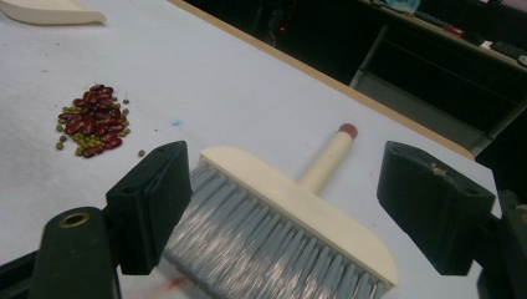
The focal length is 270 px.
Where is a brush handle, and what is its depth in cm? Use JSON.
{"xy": [322, 167], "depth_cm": 25.6}
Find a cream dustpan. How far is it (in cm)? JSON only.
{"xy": [26, 13], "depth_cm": 30.6}
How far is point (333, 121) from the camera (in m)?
0.36
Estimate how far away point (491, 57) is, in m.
0.92
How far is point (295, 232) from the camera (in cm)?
18.5
